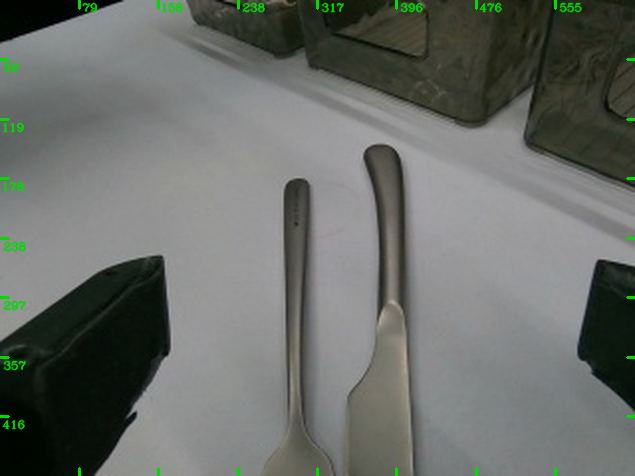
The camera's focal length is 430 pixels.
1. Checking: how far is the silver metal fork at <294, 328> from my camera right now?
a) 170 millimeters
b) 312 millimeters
a) 170 millimeters
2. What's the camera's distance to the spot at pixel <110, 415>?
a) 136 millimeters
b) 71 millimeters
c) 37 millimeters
b) 71 millimeters
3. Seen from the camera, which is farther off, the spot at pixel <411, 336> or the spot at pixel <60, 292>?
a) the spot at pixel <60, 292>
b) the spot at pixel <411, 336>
a) the spot at pixel <60, 292>
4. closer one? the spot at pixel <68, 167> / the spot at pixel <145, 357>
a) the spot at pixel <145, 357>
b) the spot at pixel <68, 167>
a) the spot at pixel <145, 357>
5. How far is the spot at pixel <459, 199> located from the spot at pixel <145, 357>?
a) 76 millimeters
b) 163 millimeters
b) 163 millimeters
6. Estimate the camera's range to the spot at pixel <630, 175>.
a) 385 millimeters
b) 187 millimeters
b) 187 millimeters
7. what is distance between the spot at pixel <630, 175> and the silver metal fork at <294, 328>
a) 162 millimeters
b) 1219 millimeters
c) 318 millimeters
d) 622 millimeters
a) 162 millimeters
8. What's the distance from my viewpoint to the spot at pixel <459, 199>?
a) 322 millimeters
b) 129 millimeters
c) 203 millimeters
c) 203 millimeters
